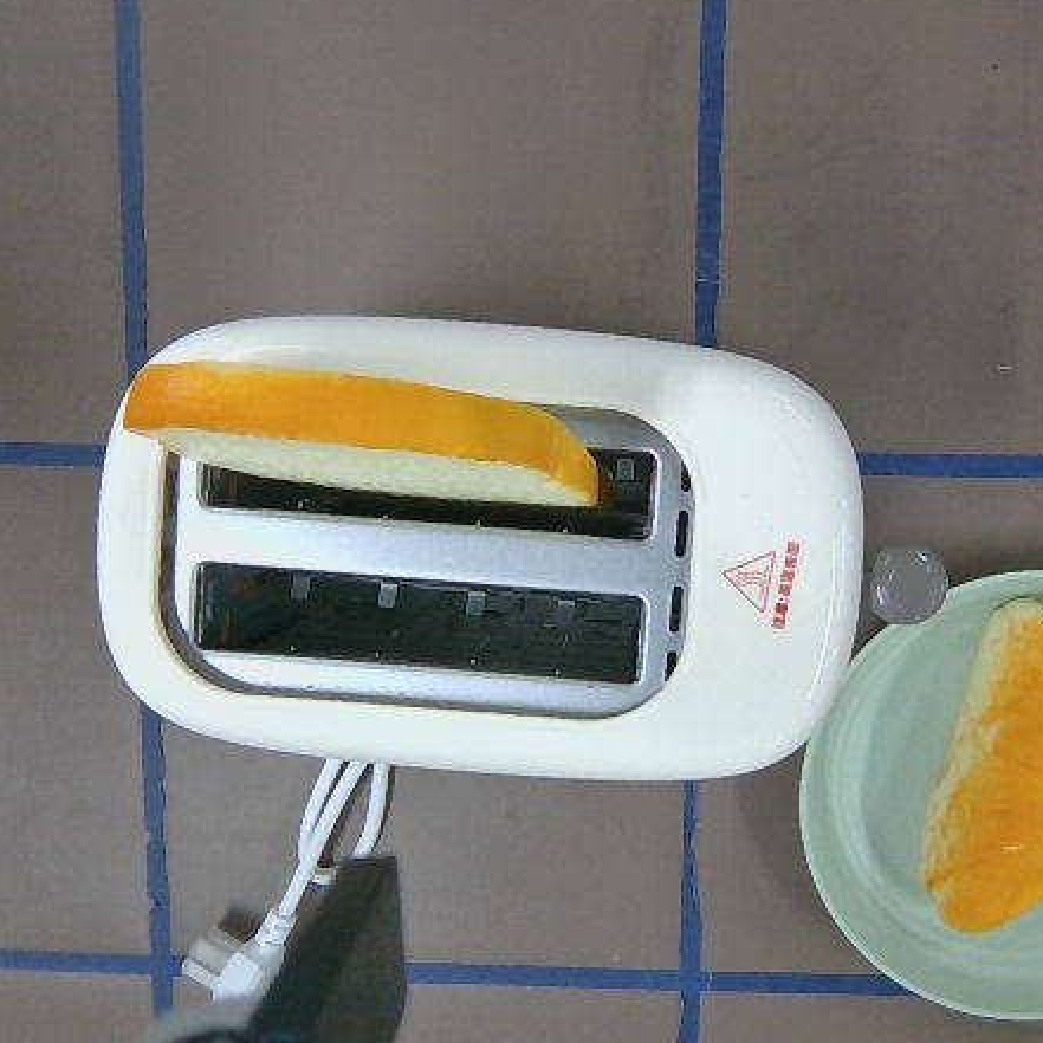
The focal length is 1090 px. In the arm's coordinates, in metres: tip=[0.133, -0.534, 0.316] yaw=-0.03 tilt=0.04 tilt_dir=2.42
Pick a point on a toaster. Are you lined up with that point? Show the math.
Toaster: pixel (474, 547)
Spot straight below the gripper: (707, 645)
Error right in the picture ≈ -0.066 m
Error up in the picture ≈ 0.029 m
Picture right, in the arm's axes = (cos(yaw), sin(yaw)) = (cos(-0.03), sin(-0.03)) = (1.000, -0.030)
Picture up, in the arm's axes = (-sin(yaw), cos(yaw)) = (0.030, 1.000)
Move = error right × picture right + error up × picture up = -0.066 × (1.000, -0.030) + 0.029 × (0.030, 1.000) = (-0.065, 0.031) m
Goal = tip + move = (0.133, -0.534) + (-0.065, 0.031) = (0.068, -0.503) m
Distance to move = √((-0.065)² + 0.031²) = 0.072 m
Lined up (within 0.02 m)? 0.072 ≥ 0.02, so no
